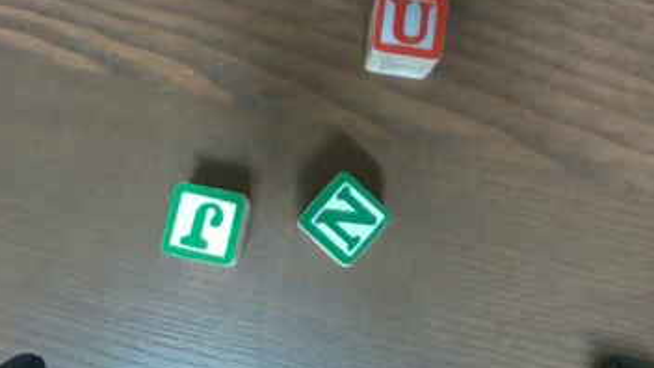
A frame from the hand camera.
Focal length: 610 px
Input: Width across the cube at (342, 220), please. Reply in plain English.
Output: My estimate is 30 mm.
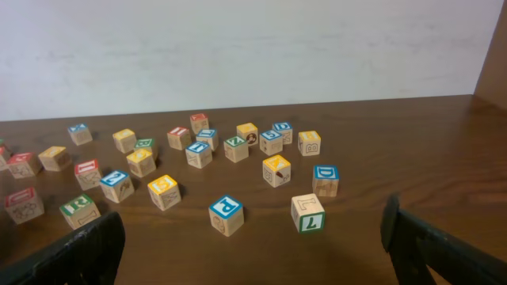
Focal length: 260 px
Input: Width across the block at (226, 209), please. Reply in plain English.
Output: My estimate is 41 mm.
